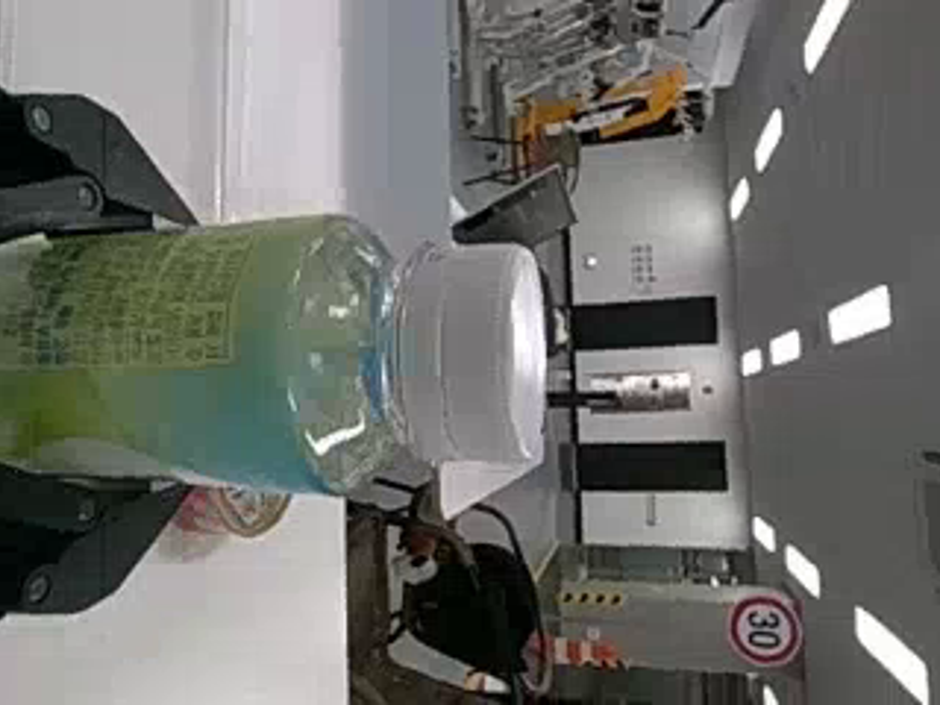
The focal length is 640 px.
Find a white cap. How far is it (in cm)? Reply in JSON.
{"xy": [471, 345], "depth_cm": 10.8}
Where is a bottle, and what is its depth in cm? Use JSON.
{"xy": [239, 356], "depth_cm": 10.9}
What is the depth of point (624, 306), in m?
6.718
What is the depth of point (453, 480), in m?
1.086
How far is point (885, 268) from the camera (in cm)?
388.7
